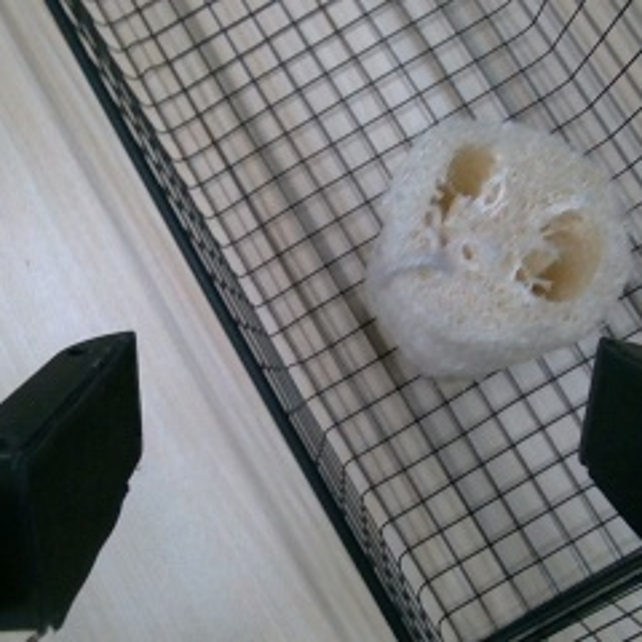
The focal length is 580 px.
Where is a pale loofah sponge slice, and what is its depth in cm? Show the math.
Position in the image: (498, 242)
Opposite edges: (380, 230), (623, 283)
Size in the image = √((623 − 380)² + (283 − 230)²) = 249 px
Physical size ≈ 5.9 cm
Depth = focal length × physical size ÷ size in the image = 580 × 5.9 ÷ 249 = 13.7 cm
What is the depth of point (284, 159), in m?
0.226
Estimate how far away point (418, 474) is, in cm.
21.3
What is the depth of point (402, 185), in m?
0.135
